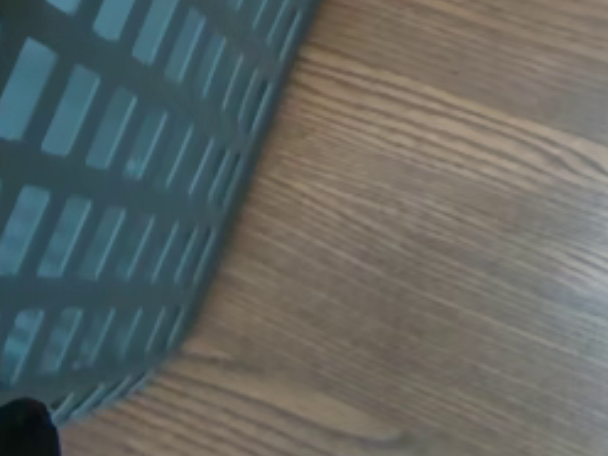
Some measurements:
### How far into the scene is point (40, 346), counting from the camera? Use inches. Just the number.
11

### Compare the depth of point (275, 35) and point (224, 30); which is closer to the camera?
point (224, 30)

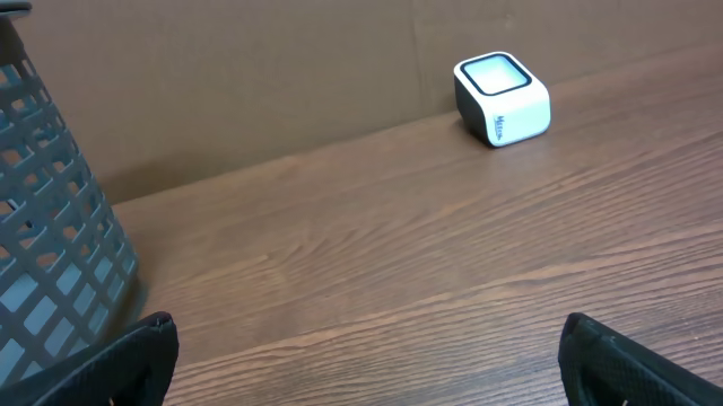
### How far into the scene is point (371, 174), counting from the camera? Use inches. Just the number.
20

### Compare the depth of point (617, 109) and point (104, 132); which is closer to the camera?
point (617, 109)

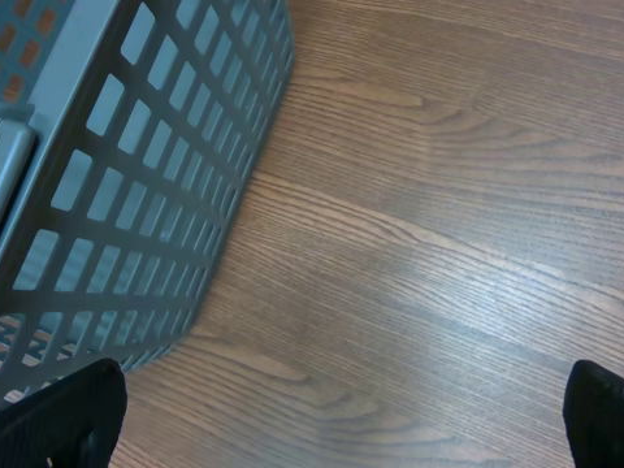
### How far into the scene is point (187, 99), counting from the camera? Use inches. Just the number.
10

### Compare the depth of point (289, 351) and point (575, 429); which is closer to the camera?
point (575, 429)

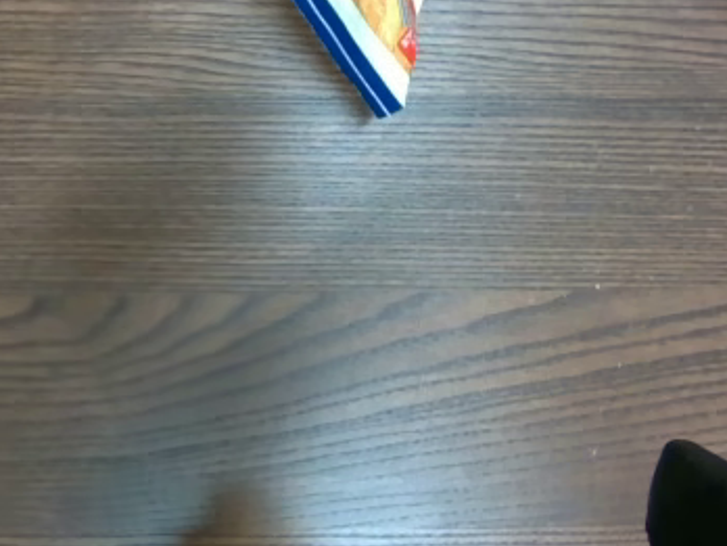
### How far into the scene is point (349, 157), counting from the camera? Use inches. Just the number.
12

